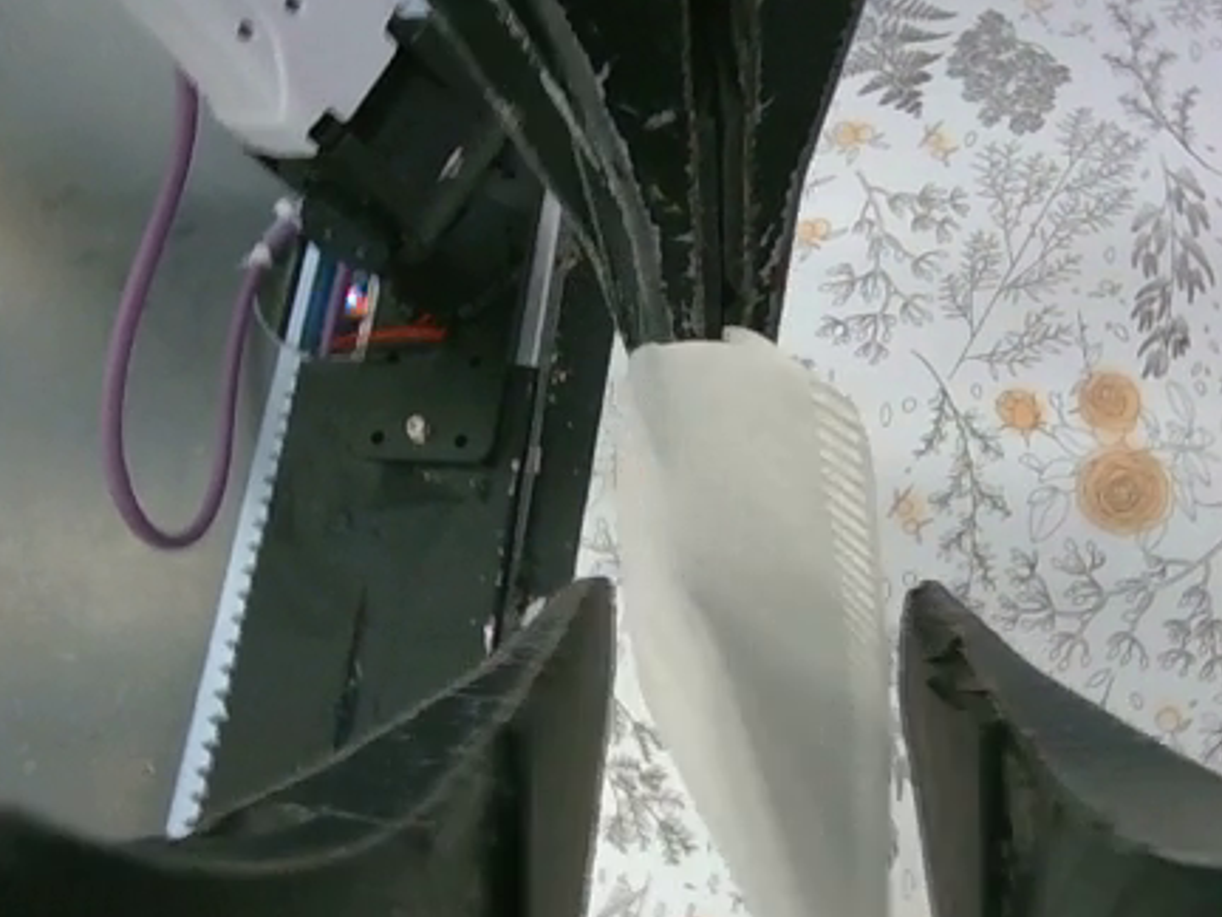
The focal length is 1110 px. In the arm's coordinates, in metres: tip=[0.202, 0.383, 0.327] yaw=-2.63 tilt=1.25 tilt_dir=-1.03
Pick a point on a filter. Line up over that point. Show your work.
Filter: at (745, 561)
Where the gripper would land: (754, 607)
Offset right in the picture ~ 0.001 m
Offset up in the picture ~ 0.002 m
Picture right, in the arm's axes = (cos(yaw), sin(yaw)) = (cos(-2.63), sin(-2.63)) = (-0.872, -0.490)
Picture up, in the arm's axes = (-sin(yaw), cos(yaw)) = (0.490, -0.872)
Move = offset right * picture right + offset up * picture up = 0.001 * (-0.872, -0.490) + 0.002 * (0.490, -0.872) = (0.000, -0.002) m
New position = tip + move = (0.202, 0.383) + (0.000, -0.002) = (0.202, 0.381) m
Distance to move = sqrt(0.000**2 + (-0.002)**2) = 0.002 m
Lined up before the move (within 0.02 m)? 0.002 < 0.02, so yes
